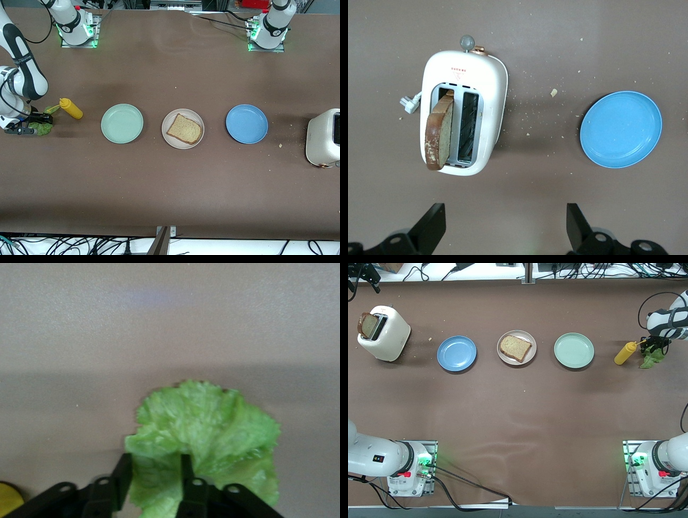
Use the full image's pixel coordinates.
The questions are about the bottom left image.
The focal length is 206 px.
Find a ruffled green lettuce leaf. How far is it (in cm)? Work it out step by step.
Position in the image: (213, 427)
Endpoints: (131, 453), (276, 439)
Size in pixels = sqrt((276 - 131)^2 + (453 - 439)^2) = 146 px
True size: about 10.9 cm
Distance from the camera = focal length * true size / size in pixels = 206 * 10.9 / 146 = 15.4 cm
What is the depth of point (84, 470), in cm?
17.0
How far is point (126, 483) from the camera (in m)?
0.143
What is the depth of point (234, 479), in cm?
14.2
